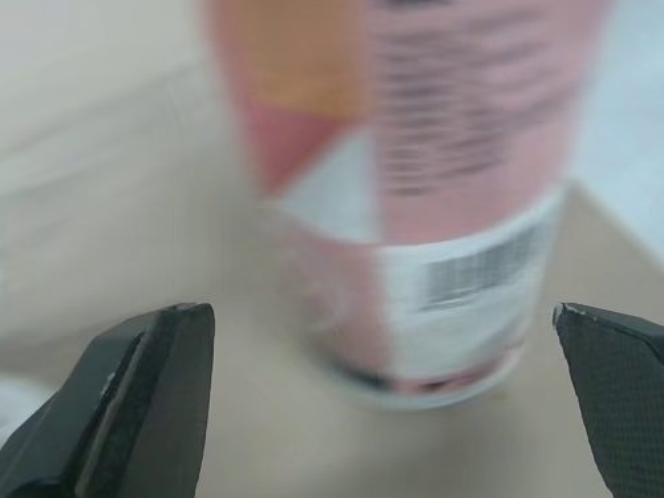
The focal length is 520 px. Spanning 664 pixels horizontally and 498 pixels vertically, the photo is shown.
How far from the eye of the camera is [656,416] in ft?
0.226

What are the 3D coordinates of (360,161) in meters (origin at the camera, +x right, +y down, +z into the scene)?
(0.004, -0.012, 0.071)

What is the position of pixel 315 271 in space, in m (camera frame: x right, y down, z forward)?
(-0.003, 0.004, 0.091)

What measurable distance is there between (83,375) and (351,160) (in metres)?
0.045

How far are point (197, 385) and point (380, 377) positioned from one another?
1.39 inches

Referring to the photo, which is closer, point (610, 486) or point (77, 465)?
point (77, 465)

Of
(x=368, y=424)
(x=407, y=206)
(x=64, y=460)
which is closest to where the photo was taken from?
(x=64, y=460)

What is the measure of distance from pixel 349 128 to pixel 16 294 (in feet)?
0.440

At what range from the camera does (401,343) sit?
93 mm

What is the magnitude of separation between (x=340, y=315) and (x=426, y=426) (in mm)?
32

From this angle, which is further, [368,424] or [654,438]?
[368,424]

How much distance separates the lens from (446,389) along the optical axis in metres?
0.100

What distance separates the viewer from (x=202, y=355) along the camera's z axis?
9.2 centimetres

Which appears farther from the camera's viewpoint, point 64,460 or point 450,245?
point 450,245

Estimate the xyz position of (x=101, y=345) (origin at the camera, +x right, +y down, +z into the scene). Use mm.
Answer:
(-32, 13, 71)

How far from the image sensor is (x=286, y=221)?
86mm

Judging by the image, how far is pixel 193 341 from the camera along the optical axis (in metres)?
0.086

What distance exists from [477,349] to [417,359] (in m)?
0.012

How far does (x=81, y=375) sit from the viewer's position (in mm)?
65

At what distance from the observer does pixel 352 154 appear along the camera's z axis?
7.1cm

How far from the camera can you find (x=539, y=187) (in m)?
0.078

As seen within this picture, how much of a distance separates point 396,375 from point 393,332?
1.2 cm

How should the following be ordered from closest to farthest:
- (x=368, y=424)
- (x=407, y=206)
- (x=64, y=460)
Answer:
(x=64, y=460), (x=407, y=206), (x=368, y=424)
